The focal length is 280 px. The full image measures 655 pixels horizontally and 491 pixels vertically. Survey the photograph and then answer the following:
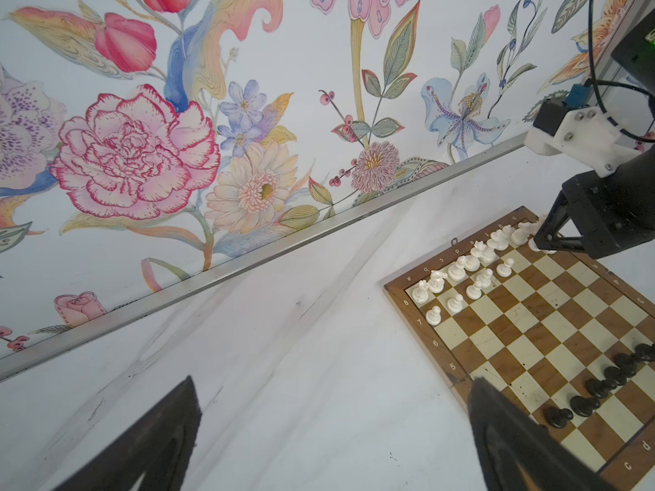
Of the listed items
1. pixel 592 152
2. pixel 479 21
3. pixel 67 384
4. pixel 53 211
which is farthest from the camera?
pixel 479 21

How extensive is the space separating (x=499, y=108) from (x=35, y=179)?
0.643 metres

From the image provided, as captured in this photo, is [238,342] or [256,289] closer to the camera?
[238,342]

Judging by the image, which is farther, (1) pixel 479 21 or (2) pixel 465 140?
(2) pixel 465 140

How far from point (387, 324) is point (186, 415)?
26.5 cm

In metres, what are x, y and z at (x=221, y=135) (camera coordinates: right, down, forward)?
(-0.119, -0.116, 0.311)

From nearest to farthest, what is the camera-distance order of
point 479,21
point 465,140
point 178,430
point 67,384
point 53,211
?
point 178,430 < point 53,211 < point 67,384 < point 479,21 < point 465,140

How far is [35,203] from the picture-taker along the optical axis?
27.7cm

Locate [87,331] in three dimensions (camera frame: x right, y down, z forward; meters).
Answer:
(-0.313, 0.105, 0.371)

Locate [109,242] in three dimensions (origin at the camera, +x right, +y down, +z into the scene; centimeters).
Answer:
(-25.8, -0.3, 33.4)

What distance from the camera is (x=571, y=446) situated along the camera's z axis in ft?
0.767

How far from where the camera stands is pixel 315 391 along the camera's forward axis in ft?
0.964

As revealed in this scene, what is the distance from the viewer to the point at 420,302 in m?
0.316

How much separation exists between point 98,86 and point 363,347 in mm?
344

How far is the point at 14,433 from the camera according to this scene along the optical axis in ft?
0.990

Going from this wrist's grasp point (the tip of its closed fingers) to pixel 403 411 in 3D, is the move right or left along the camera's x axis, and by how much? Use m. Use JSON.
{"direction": "right", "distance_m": 0.074}

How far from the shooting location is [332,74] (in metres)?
0.321

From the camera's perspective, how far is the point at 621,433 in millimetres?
235

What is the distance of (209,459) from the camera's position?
0.271 meters

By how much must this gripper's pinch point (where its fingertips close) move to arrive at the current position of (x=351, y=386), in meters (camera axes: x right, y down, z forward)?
(0.024, 0.090, 0.198)

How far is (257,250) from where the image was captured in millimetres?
422

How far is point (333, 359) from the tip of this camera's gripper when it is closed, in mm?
226

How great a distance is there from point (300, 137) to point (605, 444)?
0.415 m

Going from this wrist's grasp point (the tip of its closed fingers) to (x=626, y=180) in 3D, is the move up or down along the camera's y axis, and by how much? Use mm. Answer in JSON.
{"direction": "up", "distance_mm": 96}

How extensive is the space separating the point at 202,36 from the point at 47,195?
21.1 cm

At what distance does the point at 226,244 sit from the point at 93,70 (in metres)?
0.228

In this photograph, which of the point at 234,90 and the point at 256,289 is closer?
the point at 234,90
